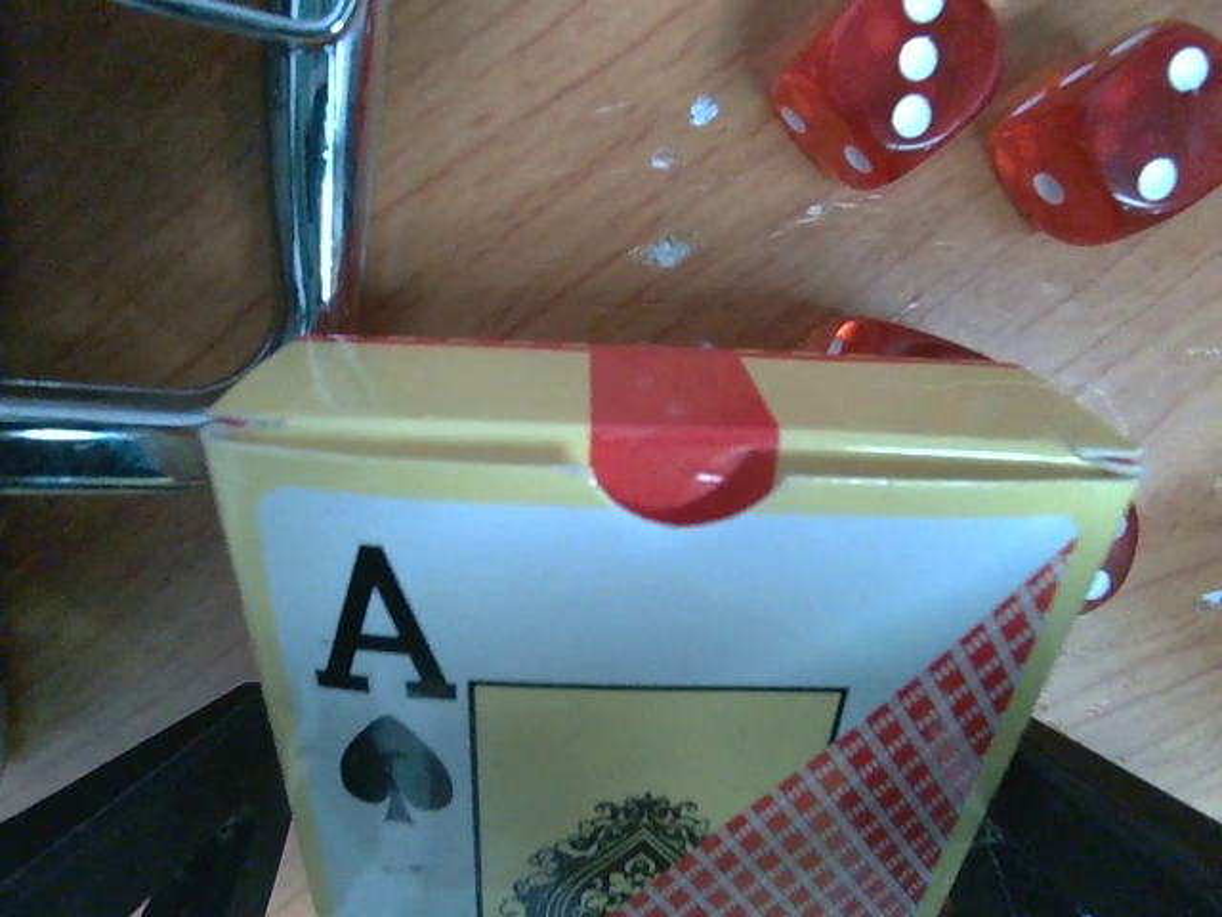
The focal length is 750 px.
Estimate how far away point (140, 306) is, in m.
0.084
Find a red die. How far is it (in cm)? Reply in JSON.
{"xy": [1114, 148], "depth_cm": 7.0}
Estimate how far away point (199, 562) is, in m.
0.092
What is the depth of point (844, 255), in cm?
8.6
